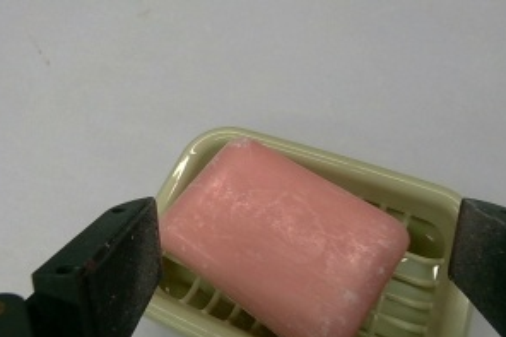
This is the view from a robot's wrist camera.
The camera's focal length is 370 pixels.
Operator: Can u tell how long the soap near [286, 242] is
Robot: Around 0.075 m
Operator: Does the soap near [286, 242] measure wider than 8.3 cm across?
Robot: No
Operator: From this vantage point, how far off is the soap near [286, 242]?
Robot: Around 0.121 m
